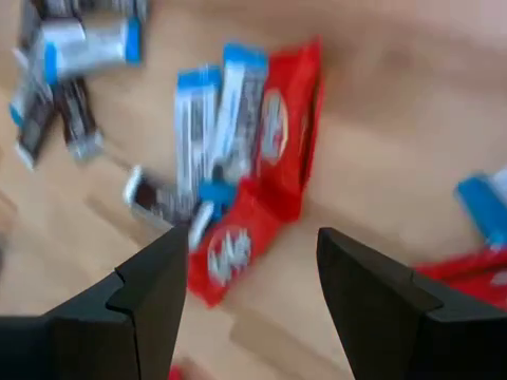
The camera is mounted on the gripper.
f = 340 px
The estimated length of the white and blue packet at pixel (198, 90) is 0.083 meters.
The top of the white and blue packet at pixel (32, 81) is 0.016 meters above the tabletop.
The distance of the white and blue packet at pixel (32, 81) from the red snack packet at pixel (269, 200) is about 0.244 meters.
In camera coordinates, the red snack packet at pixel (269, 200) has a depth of 0.188 meters.
